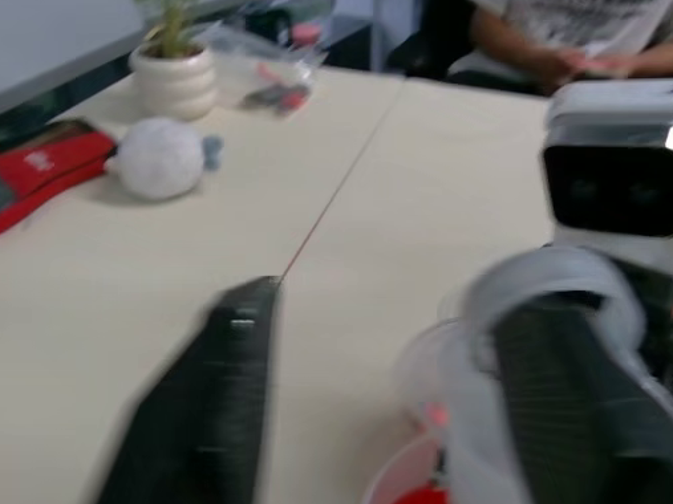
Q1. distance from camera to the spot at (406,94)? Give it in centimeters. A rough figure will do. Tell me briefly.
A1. The spot at (406,94) is at a depth of 74cm.

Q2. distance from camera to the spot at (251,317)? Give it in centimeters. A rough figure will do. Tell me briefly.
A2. The spot at (251,317) is at a depth of 8cm.

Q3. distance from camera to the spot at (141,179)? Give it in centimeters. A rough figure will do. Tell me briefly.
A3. The spot at (141,179) is at a depth of 48cm.

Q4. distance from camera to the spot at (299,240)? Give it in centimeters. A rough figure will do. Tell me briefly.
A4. The spot at (299,240) is at a depth of 46cm.

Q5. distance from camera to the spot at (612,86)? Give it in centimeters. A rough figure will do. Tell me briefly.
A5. The spot at (612,86) is at a depth of 17cm.

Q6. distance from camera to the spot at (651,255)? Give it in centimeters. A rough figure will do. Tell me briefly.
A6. The spot at (651,255) is at a depth of 18cm.

